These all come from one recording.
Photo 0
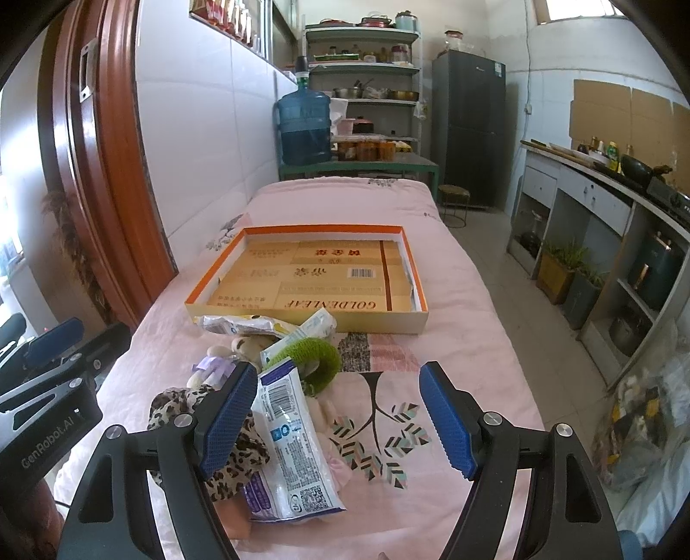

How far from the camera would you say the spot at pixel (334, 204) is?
66.2 cm

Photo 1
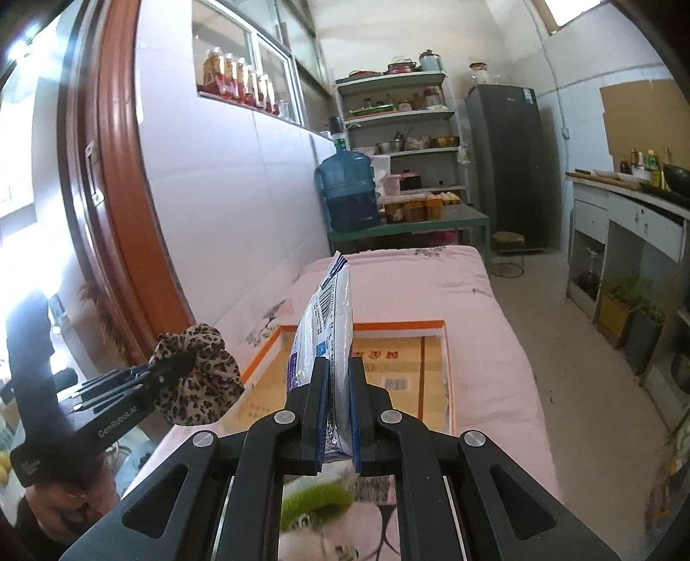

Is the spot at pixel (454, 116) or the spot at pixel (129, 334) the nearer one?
the spot at pixel (129, 334)

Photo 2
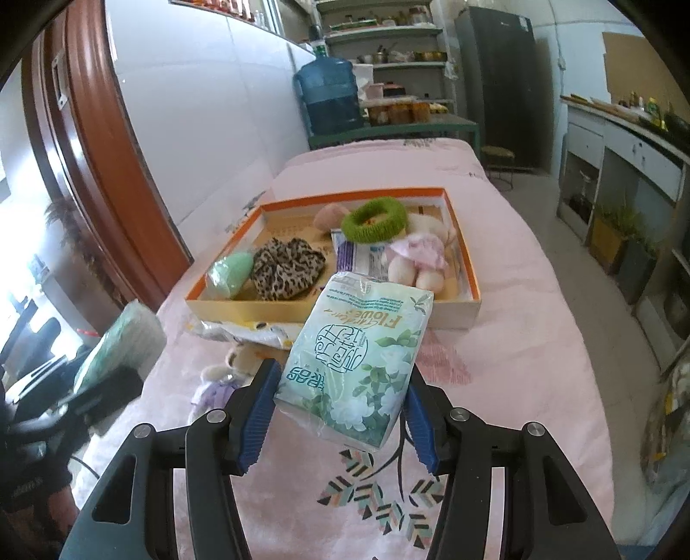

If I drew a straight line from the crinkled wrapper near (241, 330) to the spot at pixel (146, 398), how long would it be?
16.0 cm

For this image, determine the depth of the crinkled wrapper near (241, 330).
18.8 cm

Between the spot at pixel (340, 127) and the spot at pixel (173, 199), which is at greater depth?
the spot at pixel (340, 127)

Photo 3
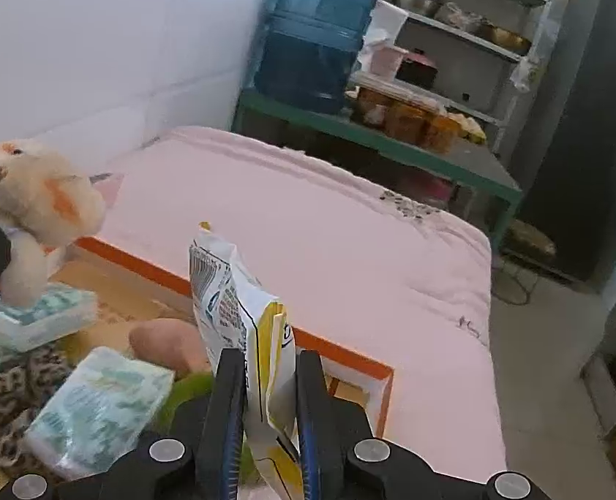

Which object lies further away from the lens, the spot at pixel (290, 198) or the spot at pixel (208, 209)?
the spot at pixel (290, 198)

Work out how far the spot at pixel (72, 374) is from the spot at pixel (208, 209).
32.9 cm

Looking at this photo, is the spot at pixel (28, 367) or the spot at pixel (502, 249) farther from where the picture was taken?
the spot at pixel (502, 249)

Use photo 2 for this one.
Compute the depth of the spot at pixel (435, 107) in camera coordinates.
127.3 cm

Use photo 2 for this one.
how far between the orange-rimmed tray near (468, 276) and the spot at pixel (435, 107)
162.6 cm

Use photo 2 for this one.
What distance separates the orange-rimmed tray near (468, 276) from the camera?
22.5 cm

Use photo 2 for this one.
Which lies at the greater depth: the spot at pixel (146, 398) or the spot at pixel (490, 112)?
the spot at pixel (490, 112)

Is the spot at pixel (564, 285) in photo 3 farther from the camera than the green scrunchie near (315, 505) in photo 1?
yes

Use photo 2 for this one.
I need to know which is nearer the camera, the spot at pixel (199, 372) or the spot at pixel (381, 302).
the spot at pixel (381, 302)

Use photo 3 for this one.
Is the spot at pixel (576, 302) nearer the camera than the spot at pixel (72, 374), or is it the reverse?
the spot at pixel (72, 374)

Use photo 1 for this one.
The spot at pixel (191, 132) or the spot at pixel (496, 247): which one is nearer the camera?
the spot at pixel (191, 132)

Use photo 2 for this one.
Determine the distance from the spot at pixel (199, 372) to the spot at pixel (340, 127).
124.4 cm

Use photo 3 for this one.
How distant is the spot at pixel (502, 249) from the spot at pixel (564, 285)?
43.6 cm

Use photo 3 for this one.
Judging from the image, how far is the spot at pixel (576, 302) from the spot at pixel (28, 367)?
234.4 cm

